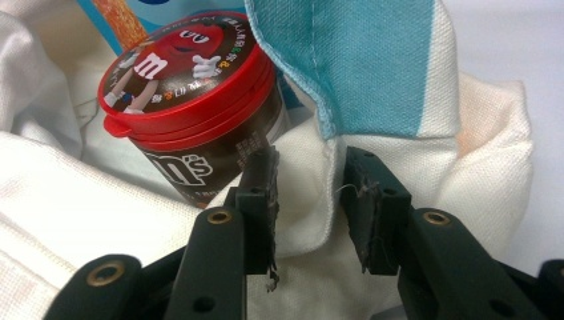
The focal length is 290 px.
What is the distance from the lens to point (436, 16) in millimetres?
85

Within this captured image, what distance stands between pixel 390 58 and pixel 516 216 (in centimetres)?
7.0

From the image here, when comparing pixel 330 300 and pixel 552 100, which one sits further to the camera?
pixel 552 100

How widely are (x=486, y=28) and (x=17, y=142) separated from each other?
277 mm

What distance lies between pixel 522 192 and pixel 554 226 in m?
0.037

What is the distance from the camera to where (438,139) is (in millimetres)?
103

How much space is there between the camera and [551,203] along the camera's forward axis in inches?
4.82

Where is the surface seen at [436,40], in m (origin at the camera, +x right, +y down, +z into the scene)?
(0.047, -0.036, 0.088)

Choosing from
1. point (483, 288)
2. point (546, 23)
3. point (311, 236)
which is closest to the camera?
point (483, 288)

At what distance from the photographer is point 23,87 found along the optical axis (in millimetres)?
176

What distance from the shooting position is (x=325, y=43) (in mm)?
100

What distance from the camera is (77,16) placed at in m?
0.209

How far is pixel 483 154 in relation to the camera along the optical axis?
0.337 feet

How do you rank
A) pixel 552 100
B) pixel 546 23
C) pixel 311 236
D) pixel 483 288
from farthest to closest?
pixel 546 23 → pixel 552 100 → pixel 311 236 → pixel 483 288

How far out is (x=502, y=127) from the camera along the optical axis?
0.108 meters

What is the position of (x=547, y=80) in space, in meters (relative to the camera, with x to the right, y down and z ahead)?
(0.150, -0.044, 0.162)

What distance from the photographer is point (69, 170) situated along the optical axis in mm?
104

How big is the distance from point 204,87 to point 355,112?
55mm

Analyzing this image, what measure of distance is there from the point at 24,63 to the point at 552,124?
0.983 feet

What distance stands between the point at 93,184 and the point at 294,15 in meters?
0.091

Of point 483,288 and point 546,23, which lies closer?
point 483,288

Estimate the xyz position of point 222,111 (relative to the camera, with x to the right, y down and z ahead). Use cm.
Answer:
(-1.9, -1.6, 9.4)

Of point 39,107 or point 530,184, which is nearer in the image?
point 530,184
